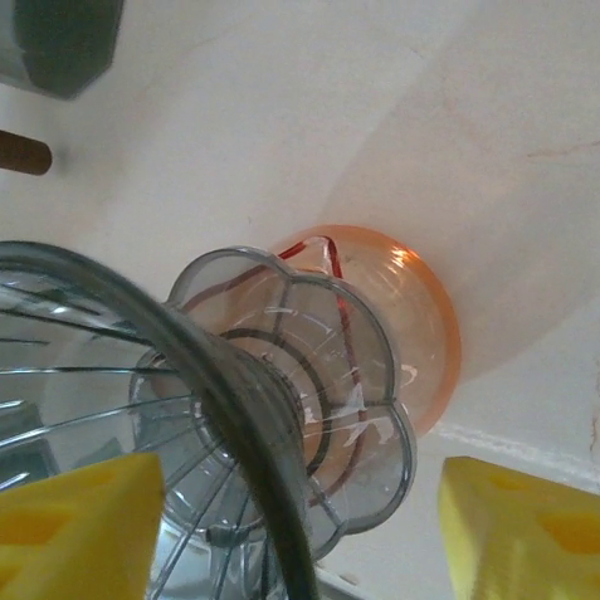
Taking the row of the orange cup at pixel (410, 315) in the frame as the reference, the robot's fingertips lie below it.
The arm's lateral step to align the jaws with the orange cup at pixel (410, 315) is 4.8 cm to the right.
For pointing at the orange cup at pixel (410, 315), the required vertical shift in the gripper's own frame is down.
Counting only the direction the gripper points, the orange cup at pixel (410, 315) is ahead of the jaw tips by 12.2 cm.
